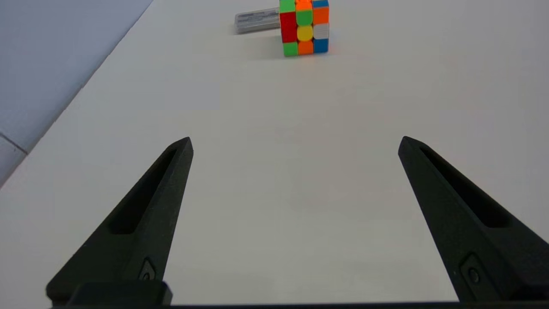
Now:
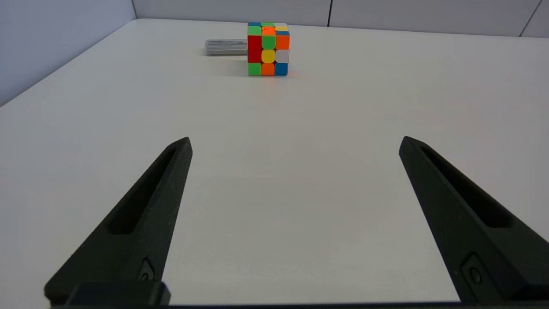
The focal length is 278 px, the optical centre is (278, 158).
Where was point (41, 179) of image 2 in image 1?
[98, 206]
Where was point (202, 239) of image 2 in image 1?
[248, 274]
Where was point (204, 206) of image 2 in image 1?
[248, 234]
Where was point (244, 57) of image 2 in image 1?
[279, 33]
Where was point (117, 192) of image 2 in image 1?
hidden
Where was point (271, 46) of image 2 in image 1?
[307, 21]
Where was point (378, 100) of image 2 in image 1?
[439, 77]
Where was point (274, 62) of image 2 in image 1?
[312, 39]
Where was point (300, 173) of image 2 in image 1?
[347, 189]
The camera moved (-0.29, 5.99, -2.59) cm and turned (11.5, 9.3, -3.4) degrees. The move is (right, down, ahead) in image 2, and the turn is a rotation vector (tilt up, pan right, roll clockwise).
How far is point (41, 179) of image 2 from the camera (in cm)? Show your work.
In image 1: (98, 206)
Lens distortion: small
Without the rotation = (98, 206) rotated by (-11.5, -9.3, 3.4) degrees = (7, 263)
Parallax in y = 263 - 179 = 84 px
Pixels from centre = 263 - 158 = 105 px
Depth = (focal length * move down - pixels from centre * move ahead) / parallax = (278 * 5.99 - 105 * (-2.59)) / 84 = (1665.22 - (-271.95)) / 84 = 1937.17 / 84 = 23.1 cm
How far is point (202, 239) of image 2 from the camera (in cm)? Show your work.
In image 1: (248, 274)
Lens distortion: small
Without the rotation = (248, 274) rotated by (-11.5, -9.3, 3.4) degrees = (185, 349)
Parallax in y = 349 - 239 = 110 px
Pixels from centre = 349 - 158 = 191 px
Depth = (focal length * move down - pixels from centre * move ahead) / parallax = (278 * 5.99 - 191 * (-2.59)) / 110 = (1665.22 - (-494.69)) / 110 = 2159.91 / 110 = 19.6 cm
